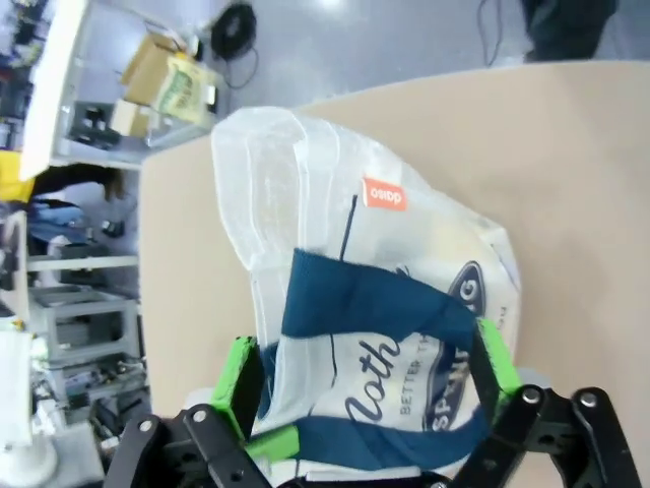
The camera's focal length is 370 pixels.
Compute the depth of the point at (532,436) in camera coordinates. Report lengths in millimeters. 80
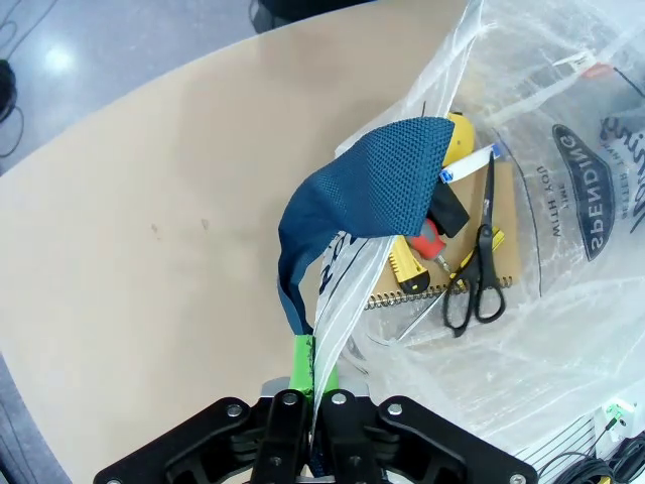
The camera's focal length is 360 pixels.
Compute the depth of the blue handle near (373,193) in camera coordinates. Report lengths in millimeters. 102
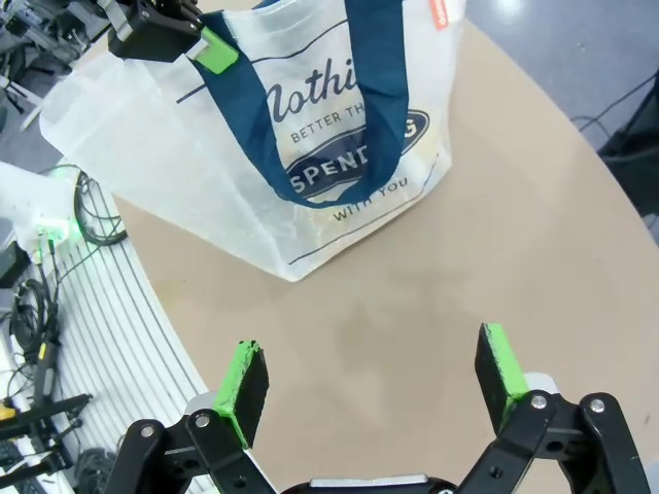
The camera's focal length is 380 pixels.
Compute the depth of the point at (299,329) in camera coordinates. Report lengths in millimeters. 459
